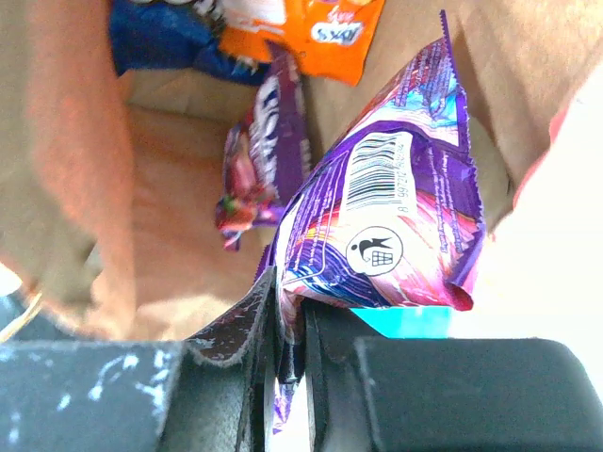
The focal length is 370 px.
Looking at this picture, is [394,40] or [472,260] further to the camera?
[394,40]

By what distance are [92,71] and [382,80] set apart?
0.176 m

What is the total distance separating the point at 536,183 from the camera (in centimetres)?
14.9

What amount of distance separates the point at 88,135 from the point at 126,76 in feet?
0.503

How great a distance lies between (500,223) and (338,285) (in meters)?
0.106

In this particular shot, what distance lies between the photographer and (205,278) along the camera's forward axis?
11.81 inches

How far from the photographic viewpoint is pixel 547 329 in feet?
0.482

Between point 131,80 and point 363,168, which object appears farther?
point 131,80

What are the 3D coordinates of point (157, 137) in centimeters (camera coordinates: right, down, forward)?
(-14.2, -9.1, 36.5)

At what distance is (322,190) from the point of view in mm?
112

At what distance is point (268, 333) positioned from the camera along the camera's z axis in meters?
0.093

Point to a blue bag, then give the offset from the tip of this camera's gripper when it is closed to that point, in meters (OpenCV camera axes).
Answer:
(160, 42), offset (-0.104, -0.163, 0.132)

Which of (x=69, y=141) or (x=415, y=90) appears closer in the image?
(x=415, y=90)

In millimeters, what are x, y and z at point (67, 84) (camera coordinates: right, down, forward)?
(-117, -72, 182)

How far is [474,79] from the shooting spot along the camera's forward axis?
0.558ft

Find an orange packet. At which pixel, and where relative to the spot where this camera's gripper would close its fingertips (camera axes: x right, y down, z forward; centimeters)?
[320, 38], offset (1.7, -15.3, 10.6)

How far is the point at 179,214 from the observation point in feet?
1.066

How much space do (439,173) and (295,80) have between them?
0.658ft

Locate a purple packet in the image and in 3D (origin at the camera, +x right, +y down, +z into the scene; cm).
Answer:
(396, 226), at (2.3, -0.1, 9.2)

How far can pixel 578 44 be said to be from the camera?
135 millimetres
